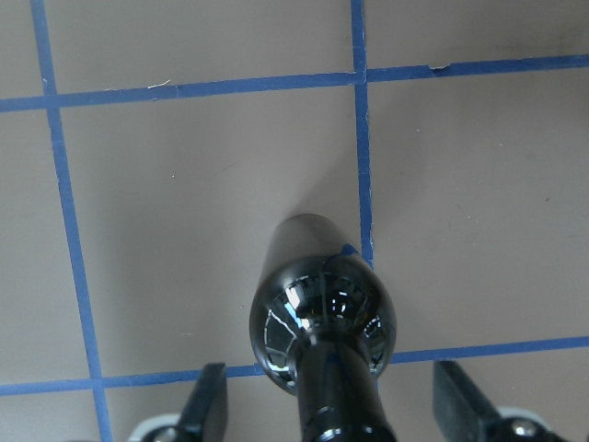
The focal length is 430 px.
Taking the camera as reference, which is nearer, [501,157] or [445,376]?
[445,376]

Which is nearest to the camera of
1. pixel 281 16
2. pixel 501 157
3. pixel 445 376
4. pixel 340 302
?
pixel 445 376

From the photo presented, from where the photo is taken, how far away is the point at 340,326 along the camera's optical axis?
17.9 centimetres

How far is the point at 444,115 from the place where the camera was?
13.37 inches

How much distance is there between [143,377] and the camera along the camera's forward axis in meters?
0.370

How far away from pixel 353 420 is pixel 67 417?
1.177 ft

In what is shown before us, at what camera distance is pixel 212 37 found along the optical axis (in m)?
0.325

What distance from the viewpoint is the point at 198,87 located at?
0.331 meters

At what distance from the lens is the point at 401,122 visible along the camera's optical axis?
33.9 cm

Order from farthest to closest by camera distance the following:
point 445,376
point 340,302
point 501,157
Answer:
point 501,157 → point 340,302 → point 445,376

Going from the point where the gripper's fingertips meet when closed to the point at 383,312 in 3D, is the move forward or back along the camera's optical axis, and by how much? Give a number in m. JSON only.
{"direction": "forward", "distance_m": 0.037}

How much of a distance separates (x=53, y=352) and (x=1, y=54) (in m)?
0.245

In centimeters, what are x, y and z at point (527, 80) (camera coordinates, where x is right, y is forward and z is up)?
(18.1, 33.7, 10.9)

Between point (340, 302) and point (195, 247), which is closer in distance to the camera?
point (340, 302)

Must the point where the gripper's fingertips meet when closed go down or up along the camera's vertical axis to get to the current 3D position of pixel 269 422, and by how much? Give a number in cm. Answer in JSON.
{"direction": "down", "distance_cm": 12.3}

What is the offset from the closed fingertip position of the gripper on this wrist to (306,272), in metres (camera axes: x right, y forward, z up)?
(-0.008, 0.039, 0.035)

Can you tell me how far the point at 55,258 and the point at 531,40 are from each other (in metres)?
0.421

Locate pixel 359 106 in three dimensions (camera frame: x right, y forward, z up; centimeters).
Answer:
(4.7, 33.6, 8.9)

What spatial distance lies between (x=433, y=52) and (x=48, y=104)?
0.994ft

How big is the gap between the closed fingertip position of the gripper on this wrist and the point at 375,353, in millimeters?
39

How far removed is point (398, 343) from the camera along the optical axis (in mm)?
371

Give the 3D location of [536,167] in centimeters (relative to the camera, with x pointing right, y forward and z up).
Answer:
(19.4, 34.9, 4.2)

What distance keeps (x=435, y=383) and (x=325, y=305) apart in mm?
56

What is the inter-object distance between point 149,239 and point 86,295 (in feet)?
0.240

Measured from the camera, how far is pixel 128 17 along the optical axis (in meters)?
0.321

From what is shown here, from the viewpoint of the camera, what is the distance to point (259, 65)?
0.329m

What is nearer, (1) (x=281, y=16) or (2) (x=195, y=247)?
(1) (x=281, y=16)
